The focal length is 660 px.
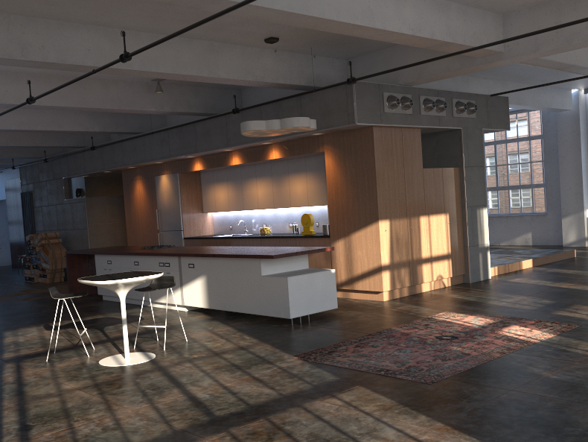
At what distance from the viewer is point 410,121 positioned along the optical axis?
1057 cm

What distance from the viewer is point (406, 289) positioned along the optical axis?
1064 cm

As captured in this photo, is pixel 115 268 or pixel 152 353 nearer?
pixel 152 353

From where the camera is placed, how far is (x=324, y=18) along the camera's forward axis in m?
6.75

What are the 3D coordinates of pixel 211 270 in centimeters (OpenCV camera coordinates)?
(-124, 74, 990)

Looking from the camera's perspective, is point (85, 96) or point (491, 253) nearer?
point (85, 96)

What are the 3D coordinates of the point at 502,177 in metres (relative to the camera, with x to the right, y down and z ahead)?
(5.92, -1.24, 18.78)

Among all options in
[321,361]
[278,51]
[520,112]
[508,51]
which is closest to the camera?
[321,361]

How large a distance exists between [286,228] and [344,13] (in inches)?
254

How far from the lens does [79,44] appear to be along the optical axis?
8009 millimetres

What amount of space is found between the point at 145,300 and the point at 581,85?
455 inches

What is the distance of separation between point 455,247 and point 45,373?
23.6 feet

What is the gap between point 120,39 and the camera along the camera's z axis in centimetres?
838

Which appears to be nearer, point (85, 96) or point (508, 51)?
point (508, 51)

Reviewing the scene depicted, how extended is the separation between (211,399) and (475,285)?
6.91 meters

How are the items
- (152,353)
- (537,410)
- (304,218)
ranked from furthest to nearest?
1. (304,218)
2. (152,353)
3. (537,410)

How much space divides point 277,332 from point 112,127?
809cm

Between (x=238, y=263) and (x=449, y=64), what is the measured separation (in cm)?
422

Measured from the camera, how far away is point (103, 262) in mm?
12539

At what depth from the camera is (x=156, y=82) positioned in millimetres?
11959

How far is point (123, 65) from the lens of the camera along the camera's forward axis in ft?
27.6

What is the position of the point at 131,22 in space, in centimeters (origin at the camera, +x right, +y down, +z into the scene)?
(-200, -243, 815)

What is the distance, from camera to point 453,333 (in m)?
7.49
